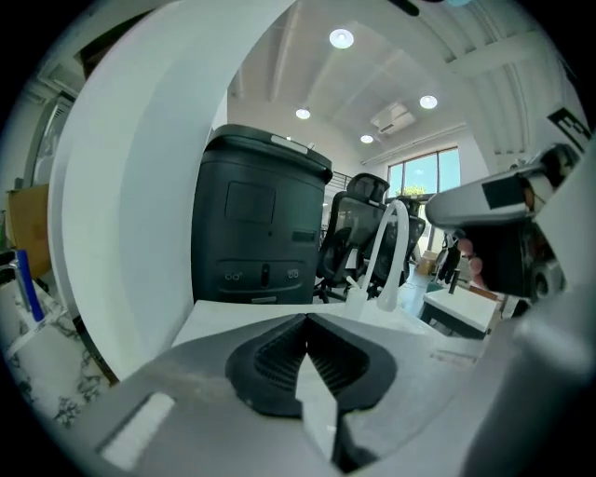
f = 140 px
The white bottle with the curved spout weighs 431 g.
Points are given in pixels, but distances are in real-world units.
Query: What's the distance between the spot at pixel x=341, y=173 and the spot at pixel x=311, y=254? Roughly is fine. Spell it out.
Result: Six thousand one hundred ninety-five millimetres.
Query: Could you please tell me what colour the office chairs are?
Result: Black.
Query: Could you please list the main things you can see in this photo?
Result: I can see a dark bin-shaped cabinet, mesh office chairs, a white bottle with a curved spout, ceiling lights, a window and part of a robot arm.
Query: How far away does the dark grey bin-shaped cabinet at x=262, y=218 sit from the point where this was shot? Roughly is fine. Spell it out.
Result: Four hundred fifty-seven millimetres.
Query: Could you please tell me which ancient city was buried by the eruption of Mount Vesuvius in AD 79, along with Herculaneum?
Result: Pompeii.
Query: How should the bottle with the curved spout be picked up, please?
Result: Gently, upright, without squeezing it.
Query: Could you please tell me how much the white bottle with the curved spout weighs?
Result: The white bottle with the curved spout weighs 431 g.
